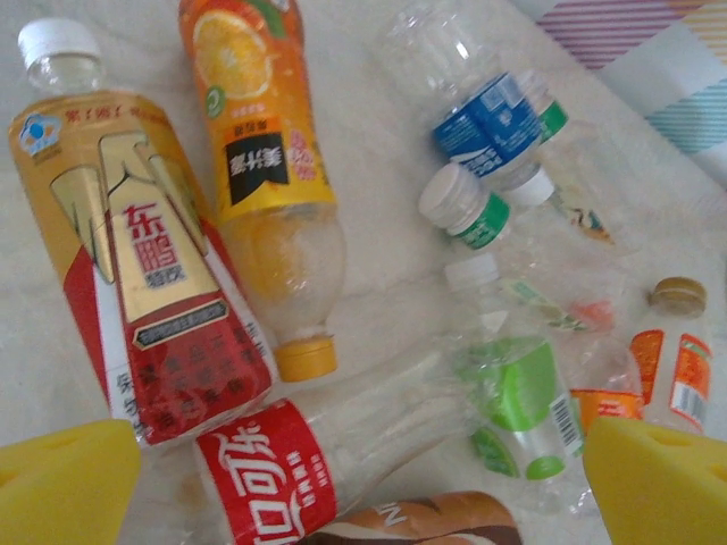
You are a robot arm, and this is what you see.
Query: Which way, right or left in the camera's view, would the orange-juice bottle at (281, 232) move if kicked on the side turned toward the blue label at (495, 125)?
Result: left
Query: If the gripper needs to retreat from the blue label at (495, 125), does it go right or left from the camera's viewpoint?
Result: left
